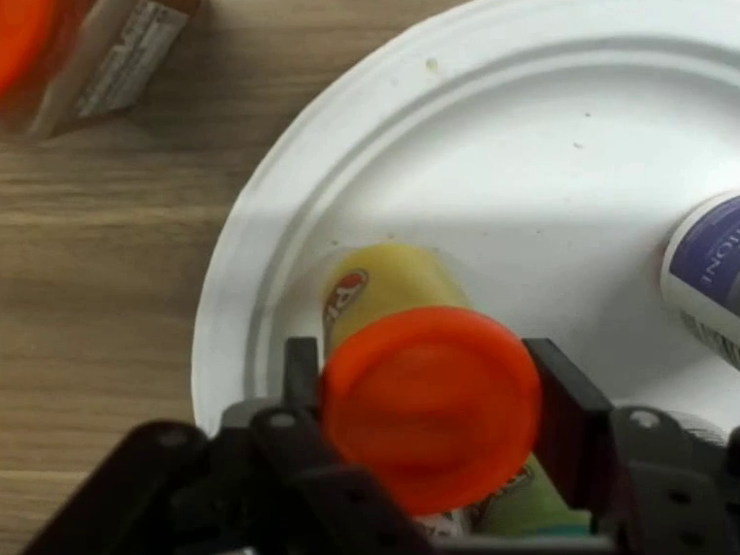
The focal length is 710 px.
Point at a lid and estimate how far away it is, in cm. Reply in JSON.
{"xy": [432, 392], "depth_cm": 14.7}
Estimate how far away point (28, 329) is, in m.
0.219
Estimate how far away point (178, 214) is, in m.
0.207
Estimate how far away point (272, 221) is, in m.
0.189
